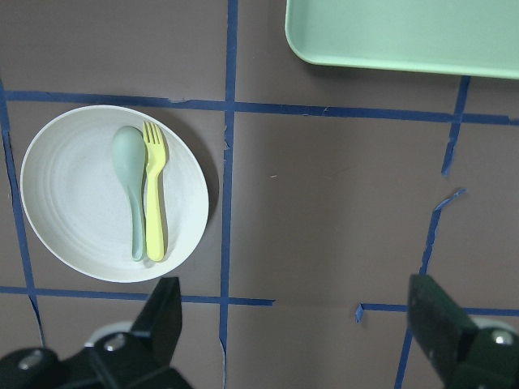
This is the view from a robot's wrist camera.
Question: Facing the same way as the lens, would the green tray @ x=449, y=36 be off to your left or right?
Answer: right

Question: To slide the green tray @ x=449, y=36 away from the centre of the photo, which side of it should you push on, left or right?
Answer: left

